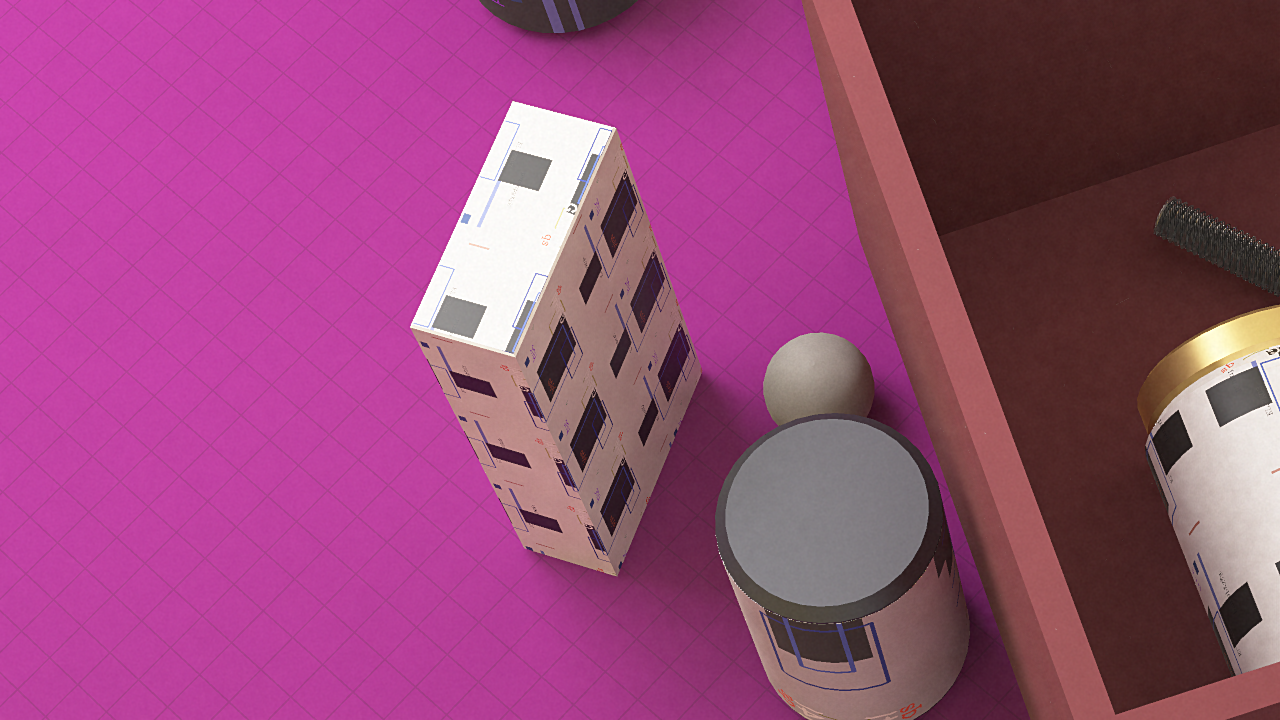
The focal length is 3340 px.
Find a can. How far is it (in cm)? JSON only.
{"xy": [844, 569], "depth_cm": 106.6}
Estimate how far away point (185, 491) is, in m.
1.246
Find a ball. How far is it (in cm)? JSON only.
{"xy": [818, 379], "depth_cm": 117.8}
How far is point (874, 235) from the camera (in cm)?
112.7
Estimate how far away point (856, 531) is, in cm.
107.1
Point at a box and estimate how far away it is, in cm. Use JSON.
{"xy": [561, 337], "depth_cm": 107.8}
